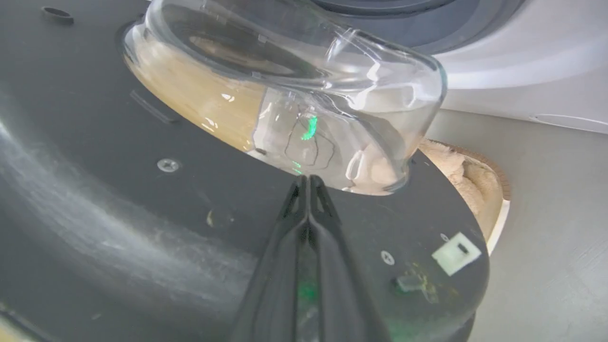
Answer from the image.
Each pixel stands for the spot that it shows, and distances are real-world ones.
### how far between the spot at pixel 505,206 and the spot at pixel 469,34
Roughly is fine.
28 centimeters

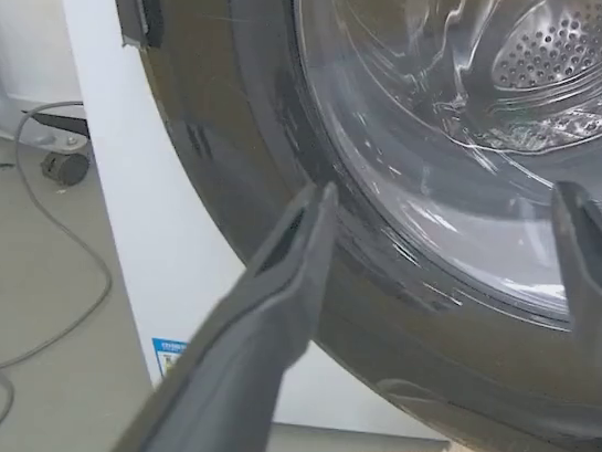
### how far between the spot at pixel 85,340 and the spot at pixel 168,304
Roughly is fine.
28 centimeters

